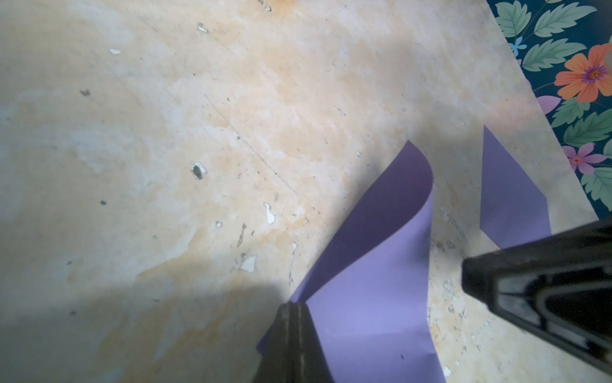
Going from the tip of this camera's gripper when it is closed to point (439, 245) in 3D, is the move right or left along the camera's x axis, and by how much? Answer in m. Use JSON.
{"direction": "right", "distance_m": 0.097}

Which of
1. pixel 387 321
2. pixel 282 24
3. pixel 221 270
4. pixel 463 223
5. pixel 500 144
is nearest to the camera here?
pixel 221 270

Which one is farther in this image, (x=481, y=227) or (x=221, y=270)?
(x=481, y=227)

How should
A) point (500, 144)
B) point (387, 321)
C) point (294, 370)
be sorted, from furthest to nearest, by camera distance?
1. point (500, 144)
2. point (387, 321)
3. point (294, 370)

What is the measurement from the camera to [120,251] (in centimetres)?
7.3

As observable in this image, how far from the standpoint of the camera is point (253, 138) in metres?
0.10

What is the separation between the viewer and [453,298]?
0.14m

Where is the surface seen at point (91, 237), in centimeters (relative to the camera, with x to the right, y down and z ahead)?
(-6.8, 1.4, 7.1)

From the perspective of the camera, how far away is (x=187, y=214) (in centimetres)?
8.4

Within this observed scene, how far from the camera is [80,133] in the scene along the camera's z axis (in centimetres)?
7.6

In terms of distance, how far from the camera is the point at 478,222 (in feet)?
0.57

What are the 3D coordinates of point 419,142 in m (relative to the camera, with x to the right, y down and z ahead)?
(0.095, -0.036, 0.164)

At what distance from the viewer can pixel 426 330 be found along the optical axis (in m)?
0.12

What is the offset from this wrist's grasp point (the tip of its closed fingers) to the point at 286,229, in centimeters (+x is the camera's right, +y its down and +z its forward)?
(-0.5, -3.4, 0.4)

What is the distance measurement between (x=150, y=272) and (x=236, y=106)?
2.94 inches

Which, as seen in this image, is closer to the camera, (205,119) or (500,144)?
(205,119)

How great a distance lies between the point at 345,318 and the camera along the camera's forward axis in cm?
9.4

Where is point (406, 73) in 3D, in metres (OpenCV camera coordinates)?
(0.093, -0.094, 0.181)

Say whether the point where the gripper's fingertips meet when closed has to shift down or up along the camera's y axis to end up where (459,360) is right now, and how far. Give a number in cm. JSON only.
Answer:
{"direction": "down", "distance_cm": 4.6}

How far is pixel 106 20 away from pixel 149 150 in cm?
5.5

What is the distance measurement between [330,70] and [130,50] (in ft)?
0.35

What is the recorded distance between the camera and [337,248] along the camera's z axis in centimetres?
10.4

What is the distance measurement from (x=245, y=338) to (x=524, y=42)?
734 mm

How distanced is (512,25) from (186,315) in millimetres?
747

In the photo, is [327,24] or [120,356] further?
[327,24]

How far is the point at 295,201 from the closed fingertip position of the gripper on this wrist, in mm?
47

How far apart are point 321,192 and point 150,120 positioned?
81mm
